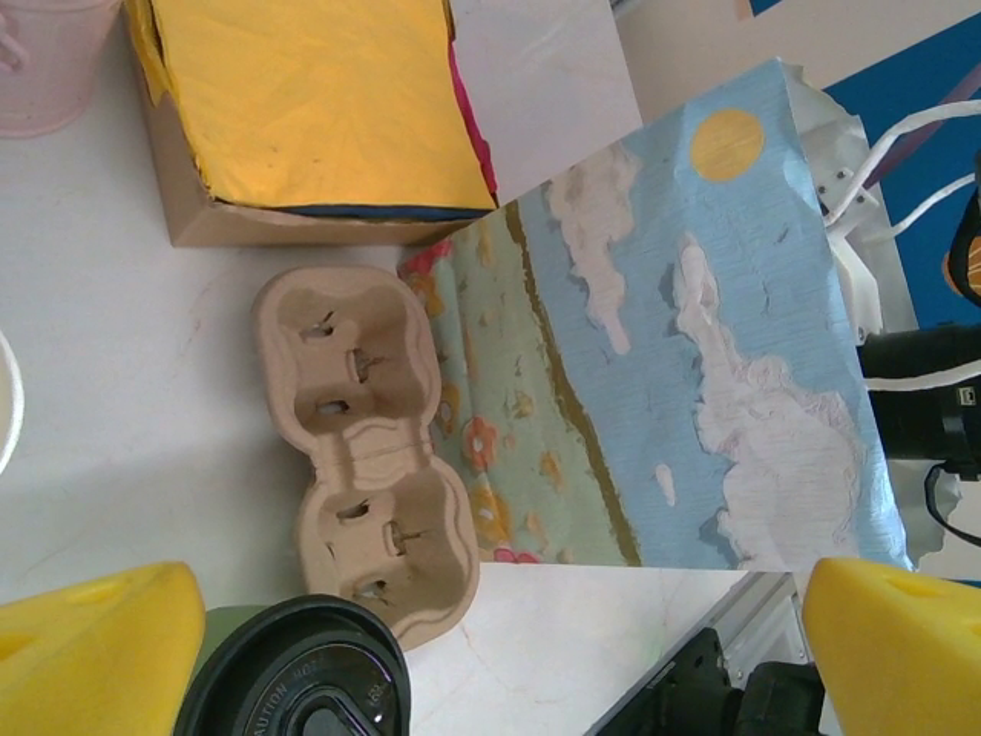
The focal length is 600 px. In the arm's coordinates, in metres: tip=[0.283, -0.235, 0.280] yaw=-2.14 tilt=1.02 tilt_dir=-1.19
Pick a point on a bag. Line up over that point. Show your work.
Bag: pixel (675, 353)
Spot straight below the gripper: (115, 574)
Error right in the image ≈ 0.166 m
Error up in the image ≈ 0.095 m
Image right, in the arm's axes = (cos(yaw), sin(yaw)) = (cos(-2.14), sin(-2.14)) = (-0.539, -0.842)
Image up, in the arm's axes = (-sin(yaw), cos(yaw)) = (0.842, -0.539)
Move = error right · image right + error up · image up = 0.166 · (-0.539, -0.842) + 0.095 · (0.842, -0.539) = (-0.009, -0.191) m
Goal = tip + move = (0.283, -0.235) + (-0.009, -0.191) = (0.274, -0.426) m
Length of the move = √((-0.009)² + (-0.191)²) = 0.191 m
Already lined up (within 0.02 m)? 0.191 ≥ 0.02, so no
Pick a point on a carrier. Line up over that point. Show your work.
Carrier: pixel (368, 445)
Spot straight below the gripper: (115, 574)
Error right in the image ≈ 0.100 m
Error up in the image ≈ 0.066 m
Image right, in the arm's axes = (cos(yaw), sin(yaw)) = (cos(-2.14), sin(-2.14)) = (-0.539, -0.842)
Image up, in the arm's axes = (-sin(yaw), cos(yaw)) = (0.842, -0.539)
Move = error right · image right + error up · image up = 0.100 · (-0.539, -0.842) + 0.066 · (0.842, -0.539) = (0.002, -0.120) m
Goal = tip + move = (0.283, -0.235) + (0.002, -0.120) = (0.285, -0.355) m
Length of the move = √(0.002² + (-0.120)²) = 0.120 m
Already lined up (within 0.02 m)? 0.120 ≥ 0.02, so no
